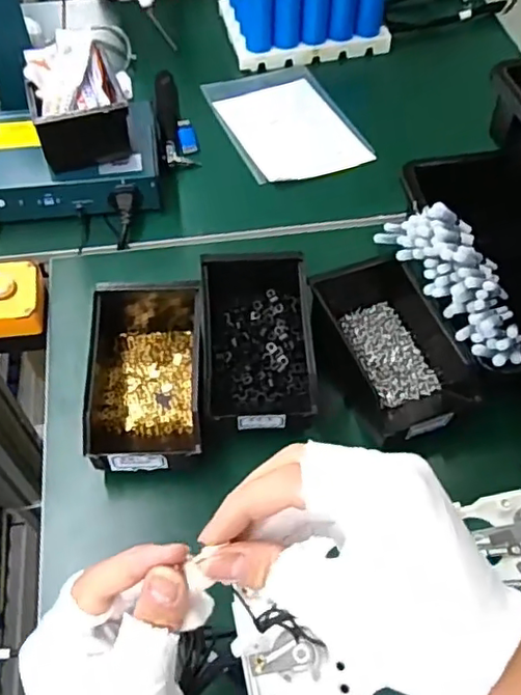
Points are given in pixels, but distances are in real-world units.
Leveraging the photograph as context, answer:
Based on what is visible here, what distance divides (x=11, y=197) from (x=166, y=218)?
18.1 centimetres

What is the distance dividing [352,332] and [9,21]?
57.3cm

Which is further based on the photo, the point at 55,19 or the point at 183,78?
the point at 55,19

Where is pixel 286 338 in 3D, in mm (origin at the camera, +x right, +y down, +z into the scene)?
(26, -8, 646)

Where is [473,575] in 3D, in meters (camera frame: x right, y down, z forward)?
(0.083, 0.089, 0.247)

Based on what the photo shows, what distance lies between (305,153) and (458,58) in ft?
1.207

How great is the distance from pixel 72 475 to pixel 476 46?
2.995 ft

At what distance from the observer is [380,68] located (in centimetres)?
99.5

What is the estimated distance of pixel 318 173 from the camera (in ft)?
2.706

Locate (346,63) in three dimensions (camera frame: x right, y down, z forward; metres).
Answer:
(0.129, -0.431, 0.985)

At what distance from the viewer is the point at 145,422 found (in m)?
0.609

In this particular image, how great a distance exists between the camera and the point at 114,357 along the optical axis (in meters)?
0.650

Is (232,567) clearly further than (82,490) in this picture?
No

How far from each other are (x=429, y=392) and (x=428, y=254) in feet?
0.445

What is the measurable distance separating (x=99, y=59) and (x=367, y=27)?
429mm

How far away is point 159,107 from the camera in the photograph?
0.890 meters

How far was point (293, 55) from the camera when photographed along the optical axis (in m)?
0.962

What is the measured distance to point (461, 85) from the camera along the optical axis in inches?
40.74

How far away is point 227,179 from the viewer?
81.9 centimetres

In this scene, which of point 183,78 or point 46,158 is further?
point 183,78

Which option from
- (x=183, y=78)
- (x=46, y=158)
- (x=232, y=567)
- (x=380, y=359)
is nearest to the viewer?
(x=232, y=567)

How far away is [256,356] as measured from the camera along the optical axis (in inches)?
25.05

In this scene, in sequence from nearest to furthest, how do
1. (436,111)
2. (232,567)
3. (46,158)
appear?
(232,567) < (46,158) < (436,111)
